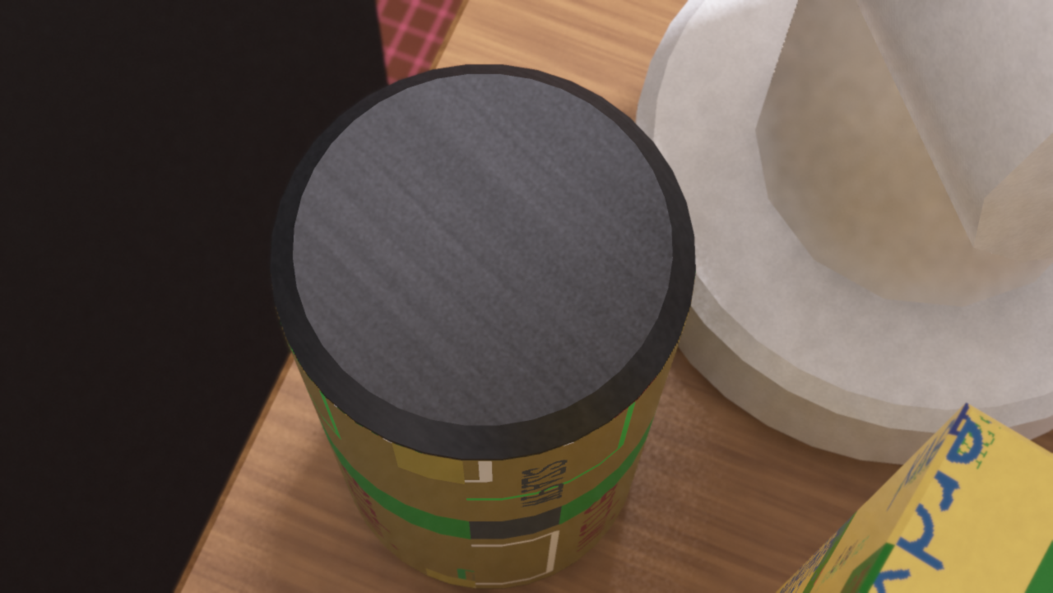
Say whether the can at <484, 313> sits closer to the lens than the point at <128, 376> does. Yes
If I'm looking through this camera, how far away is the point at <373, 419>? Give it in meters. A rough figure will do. 0.23 m
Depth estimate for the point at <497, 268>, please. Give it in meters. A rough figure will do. 0.23 m
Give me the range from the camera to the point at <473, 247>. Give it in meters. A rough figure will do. 0.23 m
